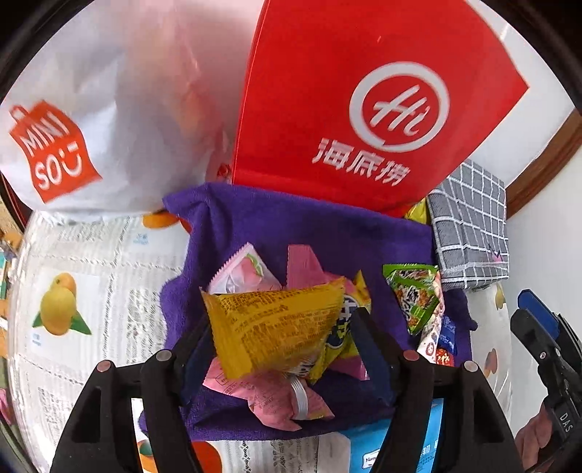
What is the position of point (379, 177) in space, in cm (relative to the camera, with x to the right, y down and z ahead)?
(9.0, -7.3, 19.6)

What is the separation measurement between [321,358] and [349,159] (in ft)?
0.52

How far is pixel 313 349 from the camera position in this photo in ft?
0.38

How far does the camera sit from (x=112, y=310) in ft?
0.49

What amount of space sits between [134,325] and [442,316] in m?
0.31

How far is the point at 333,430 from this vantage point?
12.8cm

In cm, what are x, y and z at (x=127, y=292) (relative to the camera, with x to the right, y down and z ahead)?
(-14.4, 3.6, 16.1)

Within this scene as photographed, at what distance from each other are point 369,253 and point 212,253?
17.1 cm

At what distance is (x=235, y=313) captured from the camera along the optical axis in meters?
0.10

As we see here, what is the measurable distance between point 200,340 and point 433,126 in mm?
215

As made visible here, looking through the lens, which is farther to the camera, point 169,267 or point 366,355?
point 169,267

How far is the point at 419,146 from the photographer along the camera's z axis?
0.506ft

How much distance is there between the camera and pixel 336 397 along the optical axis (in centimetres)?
16.3

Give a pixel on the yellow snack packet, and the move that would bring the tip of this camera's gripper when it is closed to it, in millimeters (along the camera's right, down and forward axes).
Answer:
(276, 328), offset (-4, 1, -29)

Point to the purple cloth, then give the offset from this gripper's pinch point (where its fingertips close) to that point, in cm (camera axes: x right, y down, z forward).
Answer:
[255, 226], offset (-3.1, -6.0, 8.4)

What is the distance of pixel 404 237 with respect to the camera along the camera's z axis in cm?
25.4

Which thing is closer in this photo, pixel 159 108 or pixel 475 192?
pixel 159 108

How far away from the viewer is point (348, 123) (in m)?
0.14

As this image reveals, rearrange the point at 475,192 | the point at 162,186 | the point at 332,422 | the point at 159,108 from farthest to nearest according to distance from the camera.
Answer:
the point at 475,192 → the point at 162,186 → the point at 332,422 → the point at 159,108
